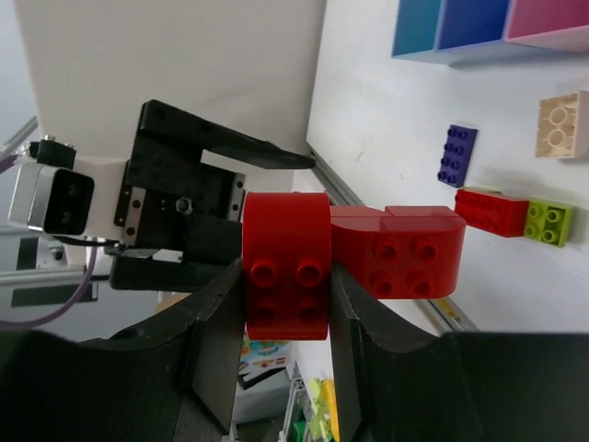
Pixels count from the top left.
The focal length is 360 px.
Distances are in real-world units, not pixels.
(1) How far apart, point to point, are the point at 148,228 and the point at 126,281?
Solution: That's roughly 1.9 inches.
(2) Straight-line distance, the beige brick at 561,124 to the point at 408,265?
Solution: Close to 8.2 inches.
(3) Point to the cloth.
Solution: I can't see the cloth here.
